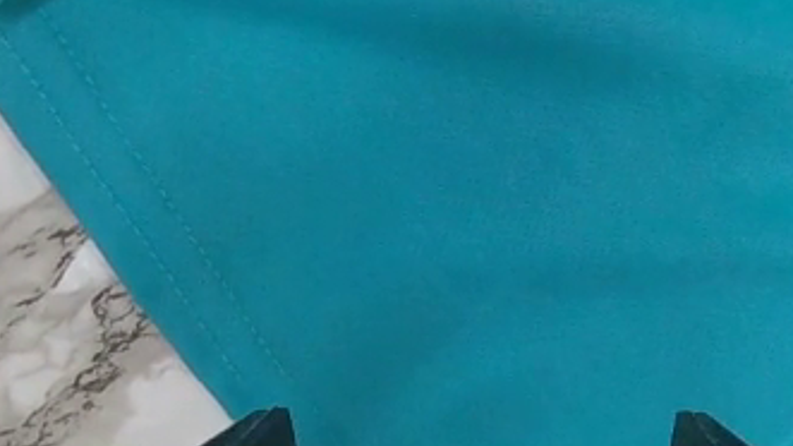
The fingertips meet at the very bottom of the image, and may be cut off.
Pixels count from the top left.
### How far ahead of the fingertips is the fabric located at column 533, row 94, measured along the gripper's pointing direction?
7.7cm or so.

